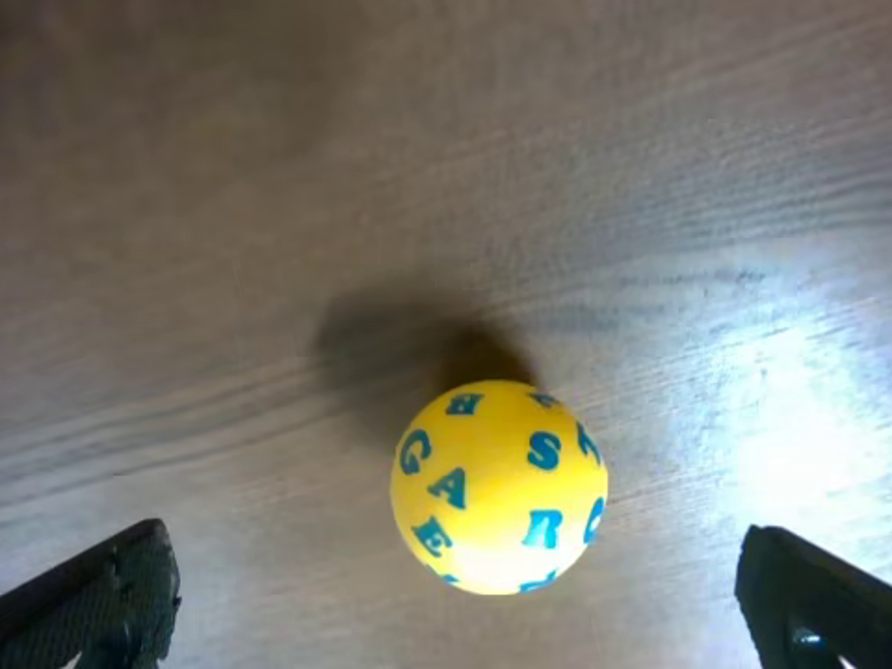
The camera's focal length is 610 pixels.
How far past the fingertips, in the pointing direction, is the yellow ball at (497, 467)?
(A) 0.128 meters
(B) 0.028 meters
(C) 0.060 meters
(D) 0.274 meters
C
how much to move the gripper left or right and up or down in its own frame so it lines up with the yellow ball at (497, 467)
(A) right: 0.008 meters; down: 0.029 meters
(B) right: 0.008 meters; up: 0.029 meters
A
